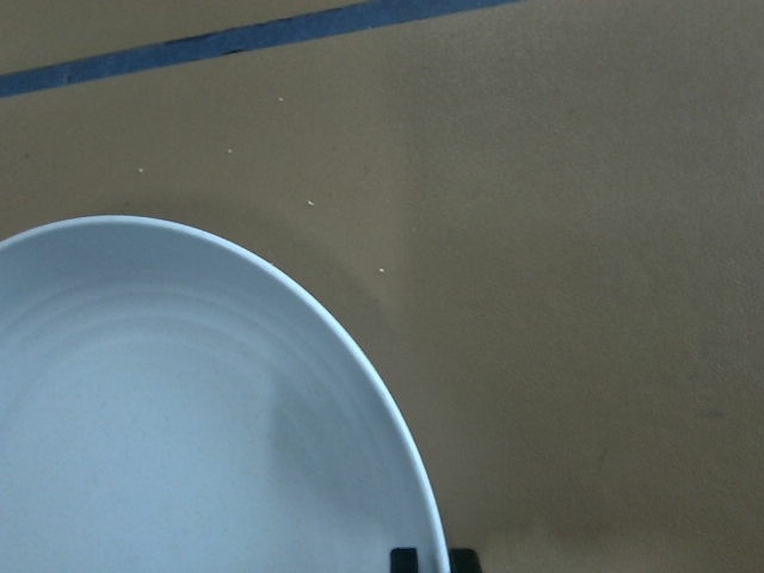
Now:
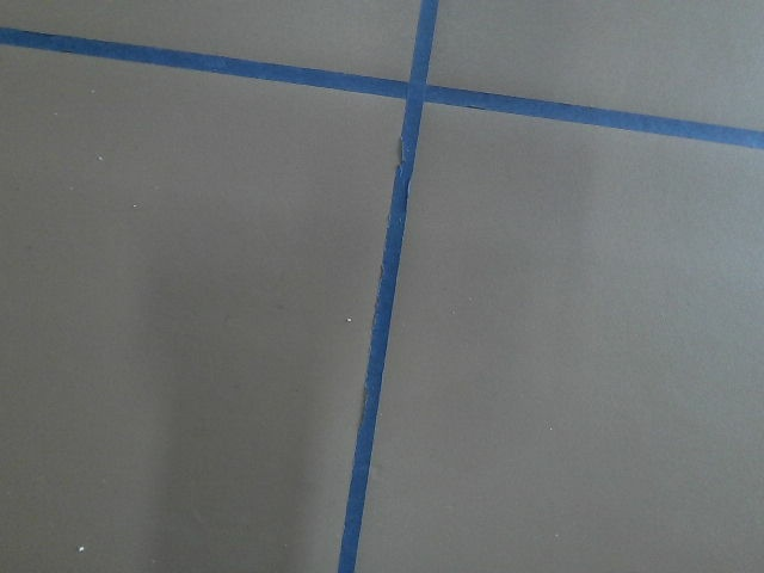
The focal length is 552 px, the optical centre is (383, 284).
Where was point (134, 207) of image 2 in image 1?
[383, 274]
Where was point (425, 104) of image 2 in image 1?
out of view
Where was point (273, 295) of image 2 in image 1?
[696, 394]
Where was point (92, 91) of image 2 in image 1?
[280, 100]
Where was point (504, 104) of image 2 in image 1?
out of view
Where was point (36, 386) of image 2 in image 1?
out of view
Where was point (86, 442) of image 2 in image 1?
out of view
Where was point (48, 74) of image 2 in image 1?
[210, 94]
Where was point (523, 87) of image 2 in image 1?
out of view
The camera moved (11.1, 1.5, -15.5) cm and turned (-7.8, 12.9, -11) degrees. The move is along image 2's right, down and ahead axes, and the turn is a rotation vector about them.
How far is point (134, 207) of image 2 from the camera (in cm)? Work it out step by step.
Match in image 1: (383, 274)
Lens distortion: small
Corrected for the turn = (383, 274) rotated by (7.8, -12.9, 11) degrees = (266, 185)
Disparity in x = 266 − 134 = 132 px
Pixels from centre = 266 − 383 = -117 px
Depth = (focal length × move right − pixels from centre × move ahead) ÷ disparity = (552 × 11.1 − (-117) × (-15.5)) ÷ 132 = (6127.2 − 1813.5) ÷ 132 = 4313.7 ÷ 132 = 32.7 cm
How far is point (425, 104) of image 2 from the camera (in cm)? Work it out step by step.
Match in image 1: out of view, so can't triangulate
Depth ≈ 32.7 cm
